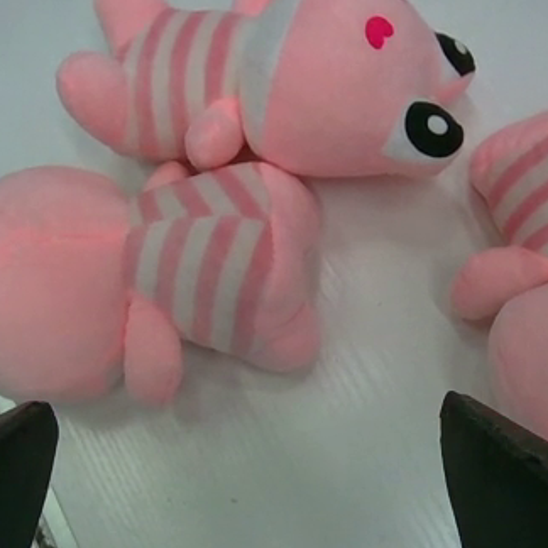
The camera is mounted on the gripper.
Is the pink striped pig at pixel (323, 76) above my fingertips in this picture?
Yes
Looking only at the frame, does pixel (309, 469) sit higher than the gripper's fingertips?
No
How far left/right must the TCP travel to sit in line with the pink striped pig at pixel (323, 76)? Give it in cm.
Right: 3.0 cm
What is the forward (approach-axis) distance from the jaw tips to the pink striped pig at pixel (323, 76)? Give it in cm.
About 18.5 cm
